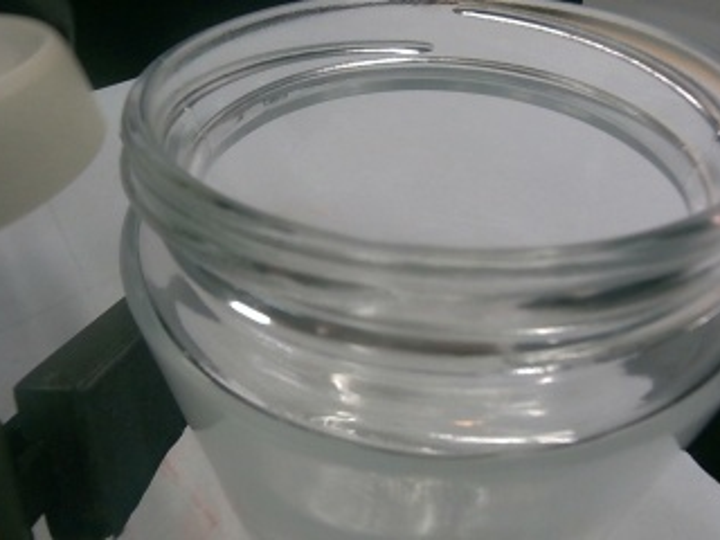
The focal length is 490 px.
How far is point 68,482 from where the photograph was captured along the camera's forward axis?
62 mm

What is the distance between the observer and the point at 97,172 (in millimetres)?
353

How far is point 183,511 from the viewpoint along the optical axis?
0.531 ft

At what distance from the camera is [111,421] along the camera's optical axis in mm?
65

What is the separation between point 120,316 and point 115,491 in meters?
0.024

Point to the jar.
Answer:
[453,271]

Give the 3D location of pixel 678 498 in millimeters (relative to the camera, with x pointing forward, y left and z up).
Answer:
(167, -112, -80)

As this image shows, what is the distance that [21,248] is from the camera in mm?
298

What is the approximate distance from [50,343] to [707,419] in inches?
10.52

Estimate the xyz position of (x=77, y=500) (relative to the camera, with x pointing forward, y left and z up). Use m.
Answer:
(0.063, 0.036, -0.029)

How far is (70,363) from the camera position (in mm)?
63

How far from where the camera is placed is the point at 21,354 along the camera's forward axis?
24.0 centimetres

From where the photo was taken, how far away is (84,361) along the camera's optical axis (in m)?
0.064

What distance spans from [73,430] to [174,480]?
0.412 feet

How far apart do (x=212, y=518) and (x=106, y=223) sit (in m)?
0.214
